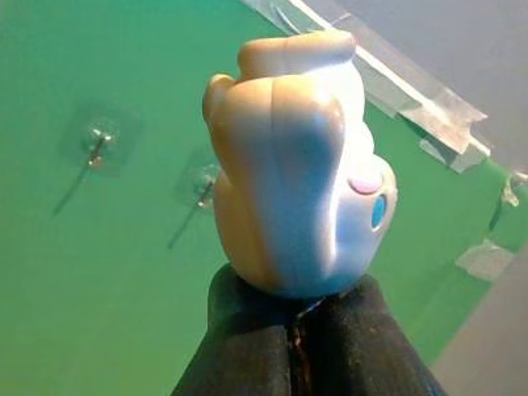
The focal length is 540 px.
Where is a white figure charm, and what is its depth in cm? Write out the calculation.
Position in the image: (305, 195)
Edge pixels: (284, 39), (318, 294)
Apparent size = √((318 - 284)² + (294 - 39)²) = 257 px
Real size ≈ 3.6 cm
Depth = focal length × real size / apparent size = 540 × 3.6 / 257 = 7.6 cm
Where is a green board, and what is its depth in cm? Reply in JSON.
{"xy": [37, 320], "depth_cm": 43.5}
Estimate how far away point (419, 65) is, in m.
0.466
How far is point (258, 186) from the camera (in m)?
0.069
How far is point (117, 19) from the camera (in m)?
0.342
